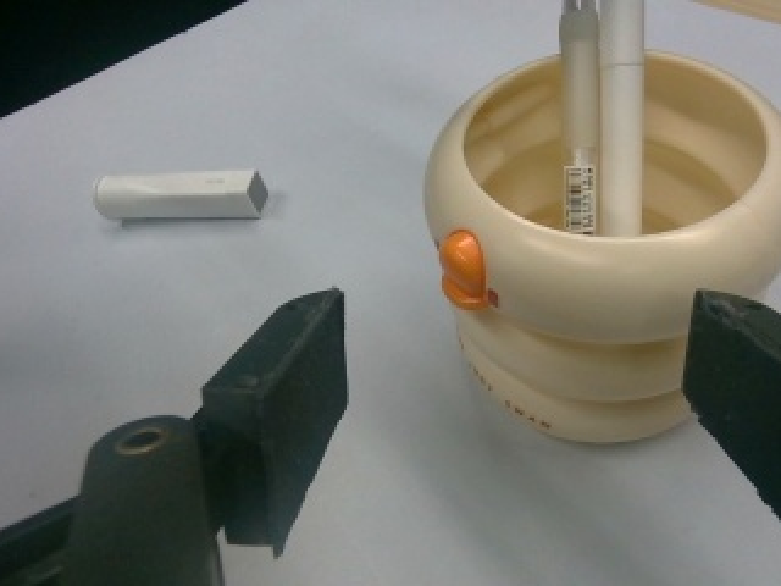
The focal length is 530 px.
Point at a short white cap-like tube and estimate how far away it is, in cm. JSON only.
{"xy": [181, 191], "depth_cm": 27.7}
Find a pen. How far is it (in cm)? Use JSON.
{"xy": [604, 111], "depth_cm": 15.7}
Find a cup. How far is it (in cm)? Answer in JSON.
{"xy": [618, 257], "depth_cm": 11.5}
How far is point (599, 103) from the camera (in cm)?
15.7
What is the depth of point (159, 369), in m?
0.233
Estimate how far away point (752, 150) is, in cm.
14.4
